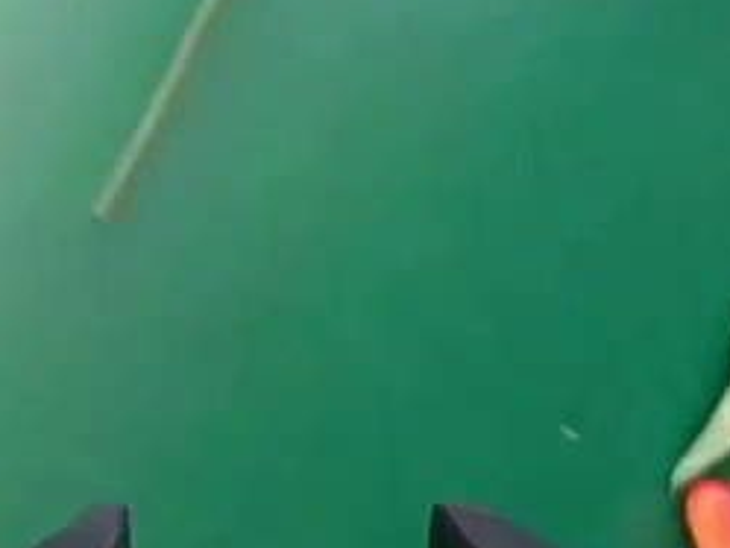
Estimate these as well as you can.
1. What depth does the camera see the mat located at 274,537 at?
Somewhere near 28.7 cm.
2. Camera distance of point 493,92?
37.9 cm from the camera.
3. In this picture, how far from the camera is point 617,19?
Roughly 42.5 cm.
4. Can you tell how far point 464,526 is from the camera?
Its depth is about 9.8 cm.
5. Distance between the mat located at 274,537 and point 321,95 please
15.1 cm
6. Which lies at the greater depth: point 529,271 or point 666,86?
Point 666,86 is further away.
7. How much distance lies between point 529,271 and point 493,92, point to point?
~6.9 cm
